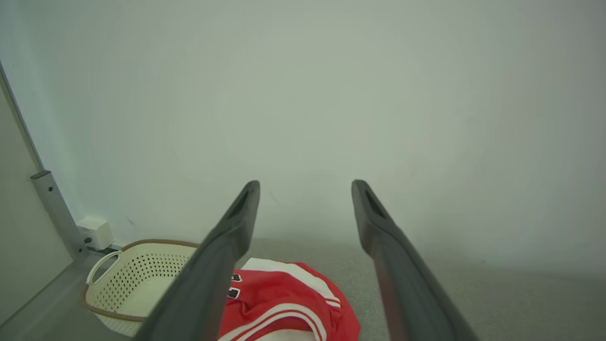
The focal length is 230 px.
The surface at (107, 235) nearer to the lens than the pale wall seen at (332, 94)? No.
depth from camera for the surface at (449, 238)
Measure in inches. Approx. 19.1 in.
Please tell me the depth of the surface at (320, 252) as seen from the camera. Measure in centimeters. Approx. 52.3 cm.
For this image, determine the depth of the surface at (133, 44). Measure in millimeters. Approx. 448 mm.
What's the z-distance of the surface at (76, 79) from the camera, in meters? Approx. 0.492 m.
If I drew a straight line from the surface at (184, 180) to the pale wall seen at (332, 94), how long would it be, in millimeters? Approx. 382 mm.
